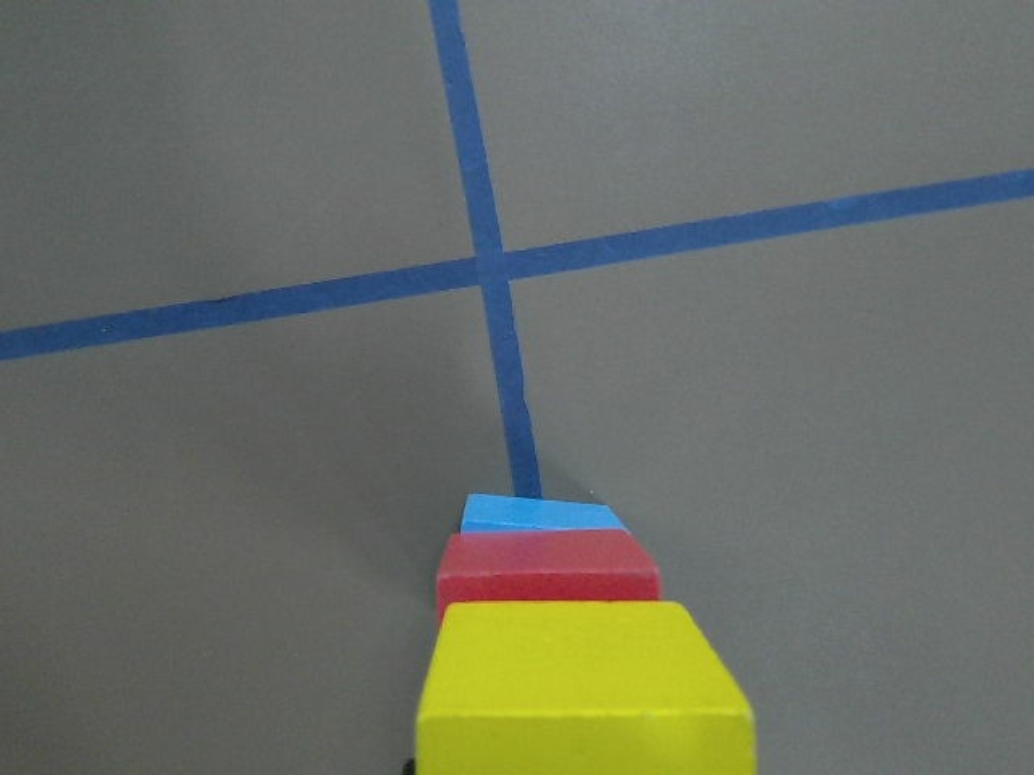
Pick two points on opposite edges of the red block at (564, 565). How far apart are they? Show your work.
True size ≈ 5.2 cm
Endpoints: (438, 577), (650, 558)
Size in the image = √((650 − 438)² + (577 − 558)²) = 213 px
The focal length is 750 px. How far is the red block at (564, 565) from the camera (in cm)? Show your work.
Depth = focal length × true size / size in the image = 750 × 5.2 / 213 = 18.3 cm
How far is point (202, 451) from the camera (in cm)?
26.5
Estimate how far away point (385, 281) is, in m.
0.265
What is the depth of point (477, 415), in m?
0.267
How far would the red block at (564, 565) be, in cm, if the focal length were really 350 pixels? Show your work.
Depth = focal length × true size / size in the image = 350 × 5.2 / 213 = 8.5 cm
